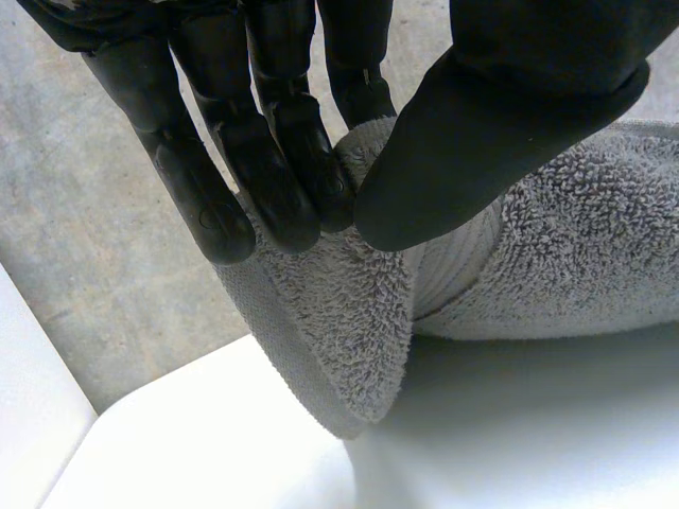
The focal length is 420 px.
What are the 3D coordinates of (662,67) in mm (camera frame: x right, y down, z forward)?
(560, -332, 719)

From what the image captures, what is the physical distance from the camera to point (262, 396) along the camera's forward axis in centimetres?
42.3

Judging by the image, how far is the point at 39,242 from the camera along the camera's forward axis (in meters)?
0.522

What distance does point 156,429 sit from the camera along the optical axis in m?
0.447

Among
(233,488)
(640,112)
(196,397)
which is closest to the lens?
(233,488)

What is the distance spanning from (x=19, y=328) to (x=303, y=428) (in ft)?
1.250

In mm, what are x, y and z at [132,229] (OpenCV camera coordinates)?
(-275, -38, 547)

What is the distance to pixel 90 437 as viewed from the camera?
0.491 metres

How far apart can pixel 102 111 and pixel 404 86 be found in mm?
411

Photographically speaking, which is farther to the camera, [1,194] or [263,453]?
[1,194]

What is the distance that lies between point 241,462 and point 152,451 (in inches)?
5.06

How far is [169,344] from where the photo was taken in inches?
22.80

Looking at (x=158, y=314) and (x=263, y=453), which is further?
(x=158, y=314)

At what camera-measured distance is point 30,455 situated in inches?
16.22

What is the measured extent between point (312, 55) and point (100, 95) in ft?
0.915

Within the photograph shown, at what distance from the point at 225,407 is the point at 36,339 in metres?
0.269

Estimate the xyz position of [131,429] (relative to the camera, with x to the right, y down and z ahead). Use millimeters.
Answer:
(-239, 196, 471)

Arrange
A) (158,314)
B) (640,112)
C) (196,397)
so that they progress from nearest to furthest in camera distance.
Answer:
(196,397), (158,314), (640,112)

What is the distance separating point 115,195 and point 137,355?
219 millimetres

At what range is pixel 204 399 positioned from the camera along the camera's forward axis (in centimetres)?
46.9

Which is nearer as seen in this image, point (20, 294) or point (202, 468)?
point (202, 468)

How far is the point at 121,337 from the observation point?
56.3 centimetres

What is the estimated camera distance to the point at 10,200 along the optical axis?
50.8 cm
